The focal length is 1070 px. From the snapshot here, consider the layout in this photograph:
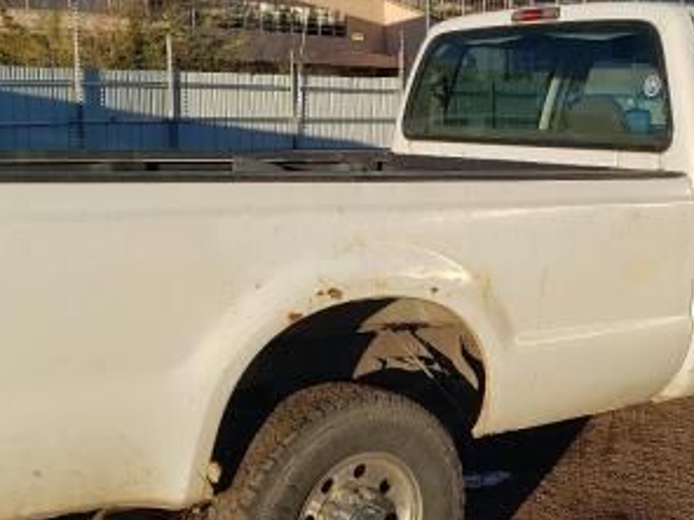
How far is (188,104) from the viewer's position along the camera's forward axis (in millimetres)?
18153

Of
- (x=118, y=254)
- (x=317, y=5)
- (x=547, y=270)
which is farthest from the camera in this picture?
(x=317, y=5)

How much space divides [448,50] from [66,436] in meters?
3.06

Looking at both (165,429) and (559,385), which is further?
(559,385)

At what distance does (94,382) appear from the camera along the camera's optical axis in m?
2.76

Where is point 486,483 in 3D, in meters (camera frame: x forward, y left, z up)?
(4.59, -0.61, -0.97)

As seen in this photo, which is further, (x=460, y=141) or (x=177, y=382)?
(x=460, y=141)

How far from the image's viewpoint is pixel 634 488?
4.53m

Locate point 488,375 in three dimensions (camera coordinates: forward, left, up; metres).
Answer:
(3.41, -0.46, -0.37)

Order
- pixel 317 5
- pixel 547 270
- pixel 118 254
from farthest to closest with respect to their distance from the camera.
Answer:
pixel 317 5 > pixel 547 270 > pixel 118 254

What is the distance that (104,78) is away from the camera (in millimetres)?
17053

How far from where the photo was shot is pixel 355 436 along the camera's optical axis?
3.14 metres

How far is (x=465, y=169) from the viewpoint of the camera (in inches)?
149

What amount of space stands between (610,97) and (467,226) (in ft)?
4.47

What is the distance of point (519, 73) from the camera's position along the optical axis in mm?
4785

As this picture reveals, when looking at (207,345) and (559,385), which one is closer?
(207,345)

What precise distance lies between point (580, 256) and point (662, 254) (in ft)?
1.30

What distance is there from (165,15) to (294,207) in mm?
20020

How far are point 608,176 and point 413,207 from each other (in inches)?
35.3

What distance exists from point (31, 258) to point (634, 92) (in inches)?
98.9

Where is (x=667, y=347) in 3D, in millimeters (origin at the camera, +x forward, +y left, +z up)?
(3772, -1154, -316)

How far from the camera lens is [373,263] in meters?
3.10

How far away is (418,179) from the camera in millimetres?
3232
